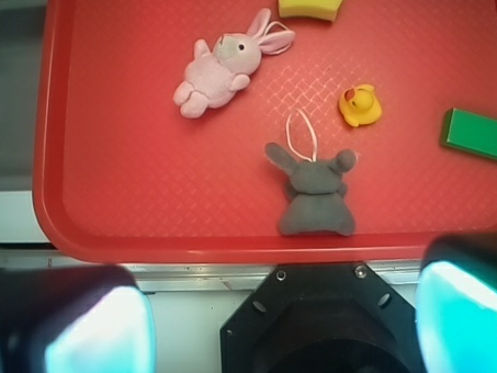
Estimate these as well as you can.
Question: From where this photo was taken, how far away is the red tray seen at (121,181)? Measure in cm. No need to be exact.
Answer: 30 cm

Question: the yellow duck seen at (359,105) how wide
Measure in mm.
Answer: 29 mm

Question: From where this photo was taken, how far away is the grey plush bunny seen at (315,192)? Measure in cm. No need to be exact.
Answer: 26 cm

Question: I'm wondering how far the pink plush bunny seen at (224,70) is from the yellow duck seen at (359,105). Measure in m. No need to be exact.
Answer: 0.11 m

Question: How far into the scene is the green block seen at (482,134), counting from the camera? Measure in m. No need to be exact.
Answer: 0.28 m

